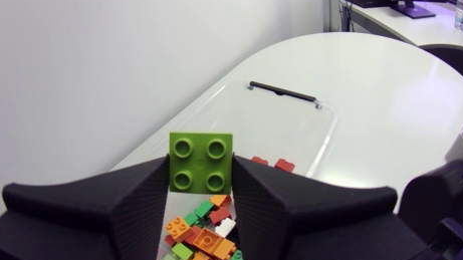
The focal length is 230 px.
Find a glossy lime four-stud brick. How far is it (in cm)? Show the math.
Location: (200, 158)
Edges: (199, 193), (200, 132)
Size in pixels = √((200 - 199)² + (193 - 132)²) = 61 px
Real size ≈ 3.1 cm
Depth = focal length · real size / size in pixels = 230 · 3.1 / 61 = 11.7 cm
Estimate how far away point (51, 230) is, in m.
0.040
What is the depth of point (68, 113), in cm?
42.3
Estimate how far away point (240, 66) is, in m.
0.754
